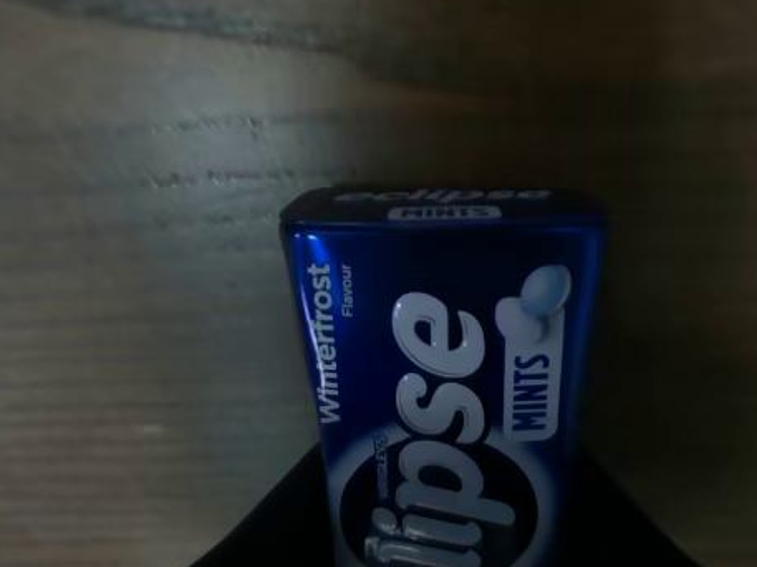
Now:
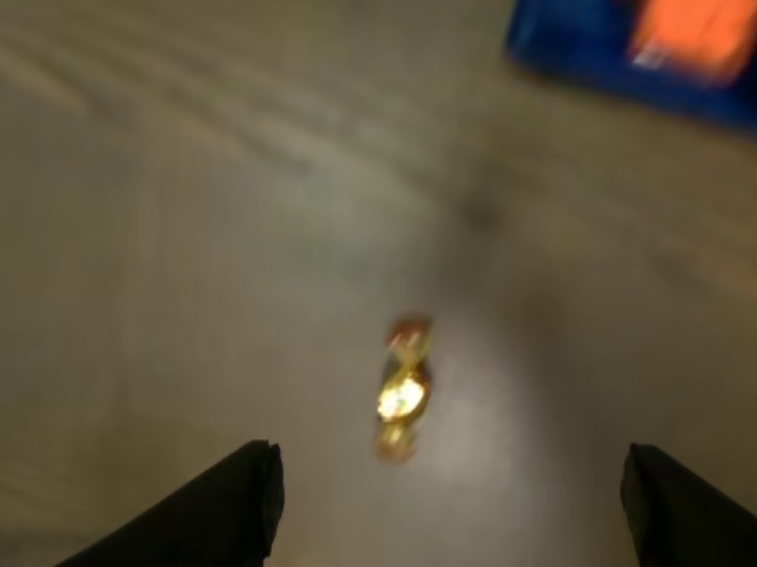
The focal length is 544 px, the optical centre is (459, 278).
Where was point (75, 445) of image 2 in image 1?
out of view
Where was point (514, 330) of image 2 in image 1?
out of view
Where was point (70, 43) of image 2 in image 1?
out of view
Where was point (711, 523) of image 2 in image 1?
on the gripper
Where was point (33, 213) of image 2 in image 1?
out of view
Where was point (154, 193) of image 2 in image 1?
out of view
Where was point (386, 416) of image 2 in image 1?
out of view
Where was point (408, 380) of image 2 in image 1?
out of view
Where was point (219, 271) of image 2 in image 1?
out of view
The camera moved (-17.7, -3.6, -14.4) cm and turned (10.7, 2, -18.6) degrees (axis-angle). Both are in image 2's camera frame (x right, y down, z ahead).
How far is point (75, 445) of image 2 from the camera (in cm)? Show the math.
Same point in image 1: out of view, so can't triangulate
Estimated depth ≈ 23.2 cm
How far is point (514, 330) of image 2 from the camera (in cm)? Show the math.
Same point in image 1: out of view, so can't triangulate
Estimated depth ≈ 22.3 cm
